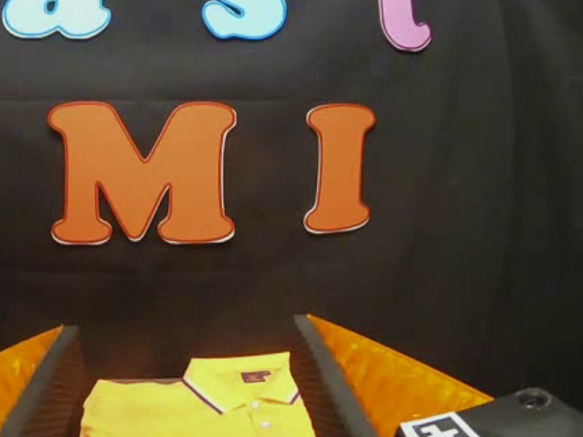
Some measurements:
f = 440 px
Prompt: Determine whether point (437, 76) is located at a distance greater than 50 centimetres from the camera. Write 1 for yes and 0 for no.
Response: 1

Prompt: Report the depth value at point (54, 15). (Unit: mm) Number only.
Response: 789

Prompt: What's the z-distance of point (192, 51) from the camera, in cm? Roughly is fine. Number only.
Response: 93

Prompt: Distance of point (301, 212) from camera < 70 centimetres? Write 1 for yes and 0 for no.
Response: 0

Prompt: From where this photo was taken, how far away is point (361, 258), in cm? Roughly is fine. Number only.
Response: 119

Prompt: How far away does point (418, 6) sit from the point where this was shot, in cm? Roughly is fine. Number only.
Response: 119

